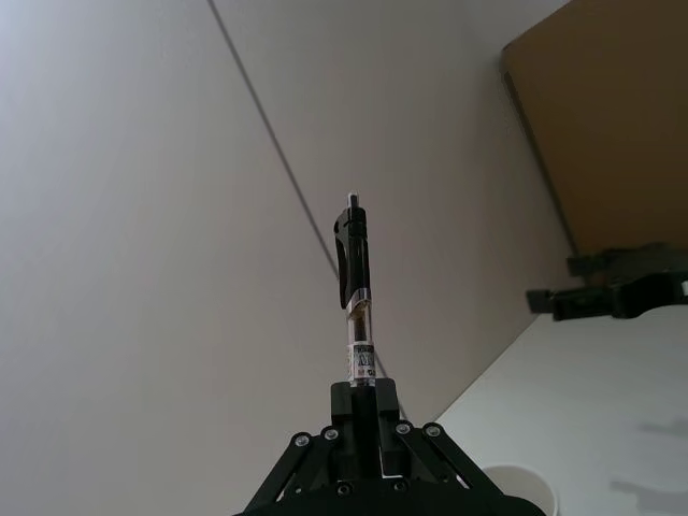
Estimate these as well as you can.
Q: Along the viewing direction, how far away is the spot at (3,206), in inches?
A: The spot at (3,206) appears at a camera distance of 15.5 in.
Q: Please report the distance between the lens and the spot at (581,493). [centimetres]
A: The camera sees the spot at (581,493) at a depth of 41.0 cm.
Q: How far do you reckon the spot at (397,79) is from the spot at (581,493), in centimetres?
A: A straight line from the spot at (397,79) to the spot at (581,493) would be 61.6 cm long.
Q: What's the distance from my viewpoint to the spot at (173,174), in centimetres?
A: Seen from the camera, the spot at (173,174) lies at a depth of 49.0 cm.
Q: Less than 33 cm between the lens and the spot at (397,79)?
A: Nope
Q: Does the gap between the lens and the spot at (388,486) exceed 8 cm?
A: Yep
